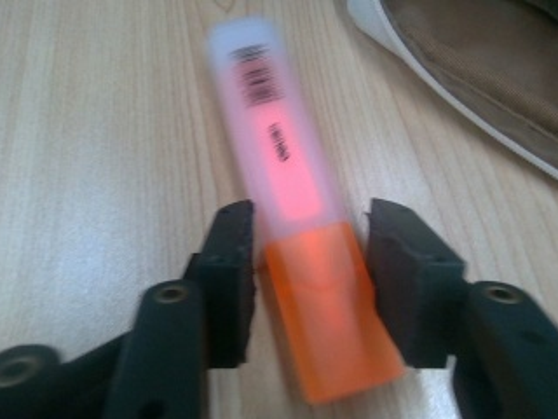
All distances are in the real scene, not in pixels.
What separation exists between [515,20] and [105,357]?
0.159m

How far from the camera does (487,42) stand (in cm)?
12.9

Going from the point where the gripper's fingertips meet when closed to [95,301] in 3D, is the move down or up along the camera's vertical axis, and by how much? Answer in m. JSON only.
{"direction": "down", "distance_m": 0.020}

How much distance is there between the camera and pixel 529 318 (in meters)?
0.060

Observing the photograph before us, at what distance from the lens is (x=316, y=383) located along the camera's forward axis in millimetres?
79

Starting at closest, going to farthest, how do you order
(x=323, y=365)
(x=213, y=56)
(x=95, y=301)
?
(x=323, y=365) → (x=95, y=301) → (x=213, y=56)

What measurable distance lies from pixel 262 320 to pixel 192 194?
0.044 metres

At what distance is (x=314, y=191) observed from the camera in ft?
0.305

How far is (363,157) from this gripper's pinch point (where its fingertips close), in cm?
3.2

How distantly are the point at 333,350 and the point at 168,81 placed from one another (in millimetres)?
107

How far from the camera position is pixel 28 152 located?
12.6cm

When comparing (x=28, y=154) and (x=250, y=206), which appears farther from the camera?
(x=28, y=154)

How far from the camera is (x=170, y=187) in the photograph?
121mm

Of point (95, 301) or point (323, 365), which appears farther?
point (95, 301)

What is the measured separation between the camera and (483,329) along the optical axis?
6.0 cm

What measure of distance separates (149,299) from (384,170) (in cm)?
8.5

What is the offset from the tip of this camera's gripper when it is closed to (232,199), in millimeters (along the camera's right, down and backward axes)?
(-23, -9, -6)

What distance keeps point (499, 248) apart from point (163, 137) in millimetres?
112

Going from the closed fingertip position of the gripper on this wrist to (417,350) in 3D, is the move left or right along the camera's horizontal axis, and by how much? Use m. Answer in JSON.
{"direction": "right", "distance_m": 0.018}

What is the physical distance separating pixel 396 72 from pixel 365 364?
0.333 feet

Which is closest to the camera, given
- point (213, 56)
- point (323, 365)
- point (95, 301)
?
point (323, 365)

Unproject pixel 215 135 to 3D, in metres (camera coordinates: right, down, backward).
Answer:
(-0.021, -0.025, -0.127)

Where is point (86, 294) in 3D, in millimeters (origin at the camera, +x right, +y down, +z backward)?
(-56, 25, -109)

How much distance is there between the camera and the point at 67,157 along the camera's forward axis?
0.125 metres

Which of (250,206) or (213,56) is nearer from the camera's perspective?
(250,206)

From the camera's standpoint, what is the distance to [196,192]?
120mm

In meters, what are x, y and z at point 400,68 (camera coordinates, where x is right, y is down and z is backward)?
(0.044, -0.050, -0.136)
